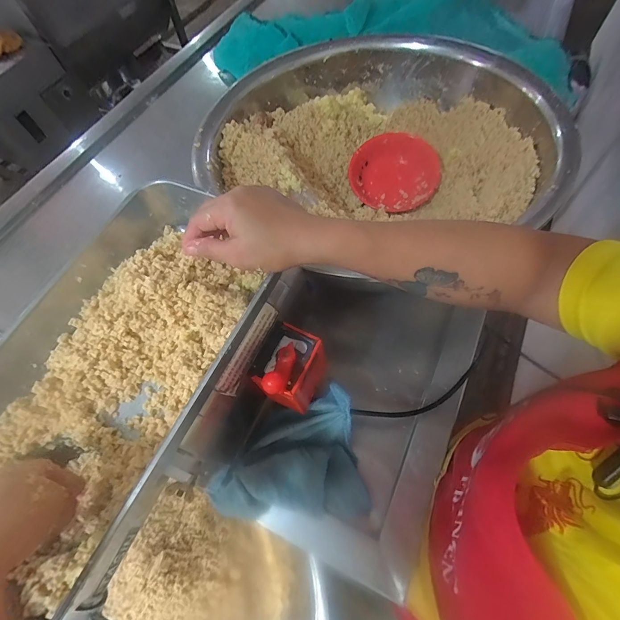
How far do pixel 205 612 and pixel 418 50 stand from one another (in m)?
1.147

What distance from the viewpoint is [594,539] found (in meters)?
0.190

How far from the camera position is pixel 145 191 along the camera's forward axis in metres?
0.389

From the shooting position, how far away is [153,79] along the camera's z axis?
1.004 m

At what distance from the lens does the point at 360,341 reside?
64.5cm

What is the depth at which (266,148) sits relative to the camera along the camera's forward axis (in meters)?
0.623

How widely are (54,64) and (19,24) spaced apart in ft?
0.974

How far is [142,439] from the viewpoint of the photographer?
32.1cm

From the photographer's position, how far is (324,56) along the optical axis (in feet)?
2.433

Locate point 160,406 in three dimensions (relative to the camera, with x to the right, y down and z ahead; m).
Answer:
(-0.146, 0.095, 0.340)

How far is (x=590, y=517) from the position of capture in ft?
0.658

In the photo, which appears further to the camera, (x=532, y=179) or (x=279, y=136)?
(x=279, y=136)

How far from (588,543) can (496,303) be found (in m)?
0.187

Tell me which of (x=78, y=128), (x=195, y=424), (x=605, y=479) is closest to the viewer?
(x=605, y=479)

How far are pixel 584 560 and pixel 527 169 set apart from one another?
570mm

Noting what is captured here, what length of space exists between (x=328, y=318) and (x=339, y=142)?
1.246ft

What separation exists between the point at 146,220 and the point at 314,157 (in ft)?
1.410

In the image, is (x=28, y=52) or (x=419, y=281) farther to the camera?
(x=28, y=52)

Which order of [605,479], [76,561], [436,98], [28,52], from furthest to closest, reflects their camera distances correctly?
[28,52], [436,98], [76,561], [605,479]

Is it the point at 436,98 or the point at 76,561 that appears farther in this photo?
the point at 436,98

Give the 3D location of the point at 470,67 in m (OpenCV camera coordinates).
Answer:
(0.326, -0.491, 0.703)

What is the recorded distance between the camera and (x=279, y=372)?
368mm

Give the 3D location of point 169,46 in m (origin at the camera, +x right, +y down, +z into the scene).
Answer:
(-0.863, -1.615, 2.128)
